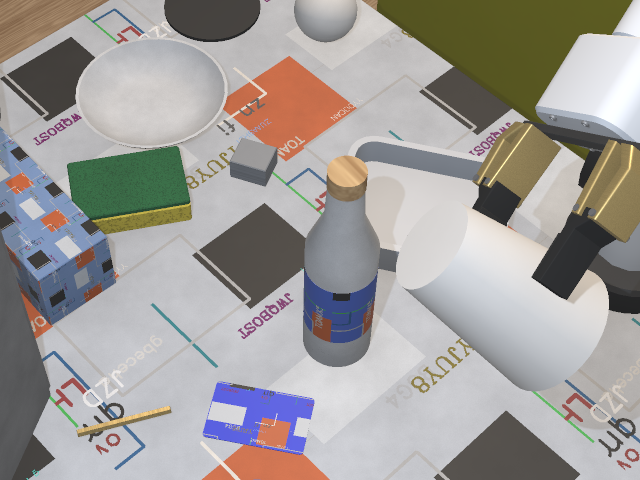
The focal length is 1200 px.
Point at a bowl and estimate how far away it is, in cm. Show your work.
Pixel: (151, 92)
Opposite edges: (76, 93), (227, 93)
Apparent span = 227 − 76 = 151 px
Actual span ≈ 15.0 cm
Distance = focal length × actual span ÷ apparent span = 1200 × 15.0 ÷ 151 = 119.2 cm
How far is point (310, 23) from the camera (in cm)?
124.2
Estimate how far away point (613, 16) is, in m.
1.411
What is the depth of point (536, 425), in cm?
101.7
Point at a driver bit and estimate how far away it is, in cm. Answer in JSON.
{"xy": [123, 421], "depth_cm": 100.4}
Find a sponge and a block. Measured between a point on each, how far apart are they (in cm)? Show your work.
Sponge: at (131, 189), depth ≈ 111.8 cm
Block: at (253, 162), depth ≈ 115.0 cm
Gap across the image ≈ 11.5 cm
Depth gap = 115.0 − 111.8 = 3.2 cm
Total distance = √(gap across the image² + depth gap²) = √(11.5² + 3.2²) = 11.9 cm
